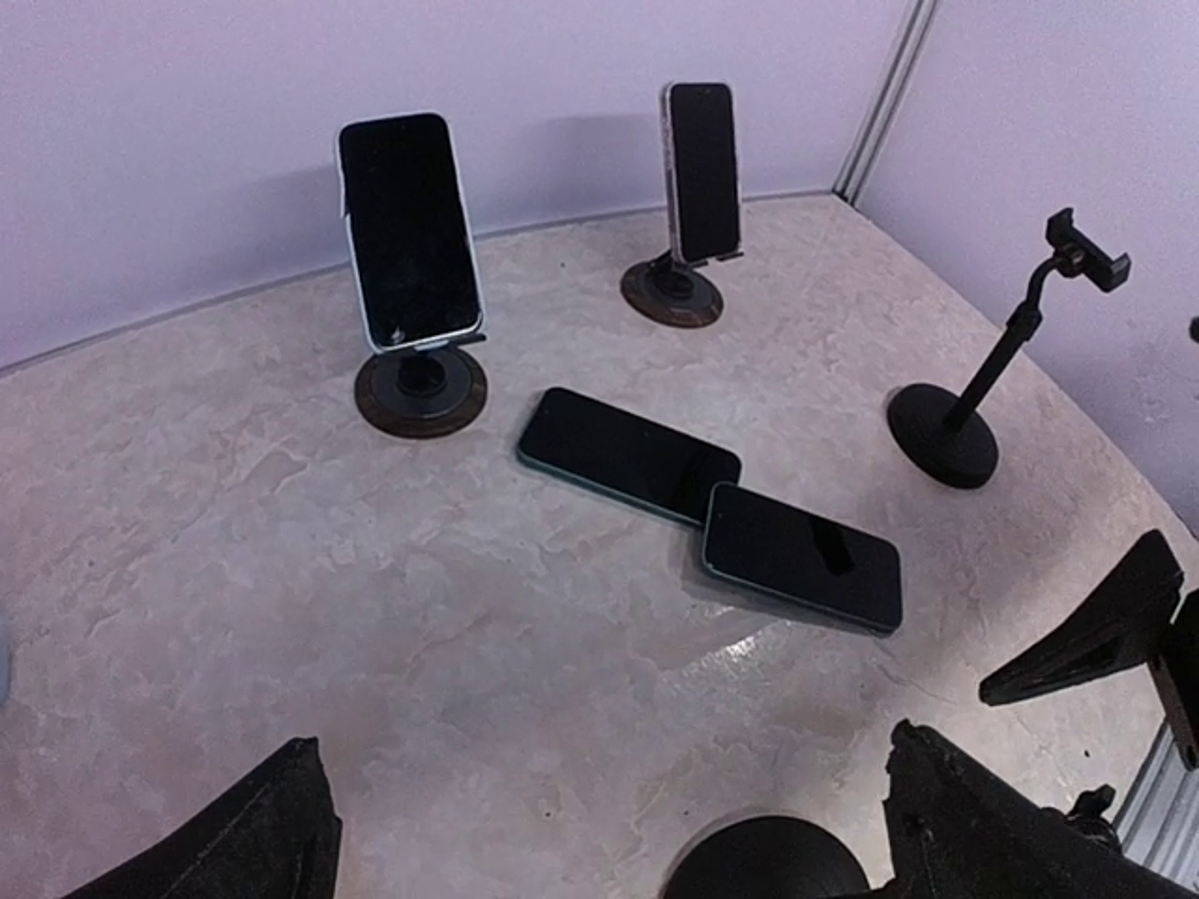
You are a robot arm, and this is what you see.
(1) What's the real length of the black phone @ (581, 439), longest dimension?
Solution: 12.8 cm.
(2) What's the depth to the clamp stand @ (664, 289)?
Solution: 57.2 cm.
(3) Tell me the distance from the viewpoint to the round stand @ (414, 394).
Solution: 43.4 cm.
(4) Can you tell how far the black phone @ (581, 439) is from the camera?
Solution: 44.0 cm.
